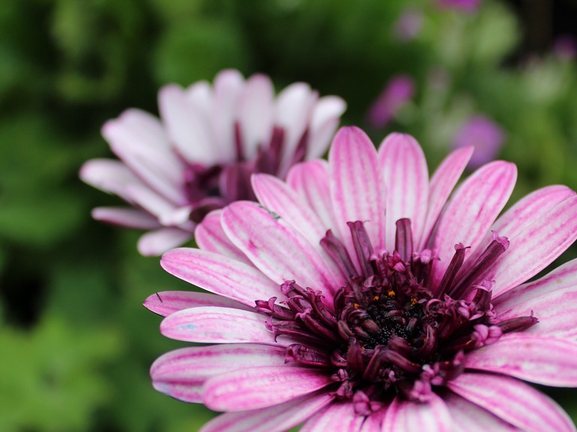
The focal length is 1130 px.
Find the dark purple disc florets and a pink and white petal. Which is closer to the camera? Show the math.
Dark purple disc florets: pixel (392, 317), depth ≈ 15.8 cm
Pink and white petal: pixel (544, 361), depth ≈ 13.2 cm
Comparison: 13.2 < 15.8
Closer: pink and white petal
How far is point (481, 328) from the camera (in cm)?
14.3
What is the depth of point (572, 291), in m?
0.139
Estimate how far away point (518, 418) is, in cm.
13.1
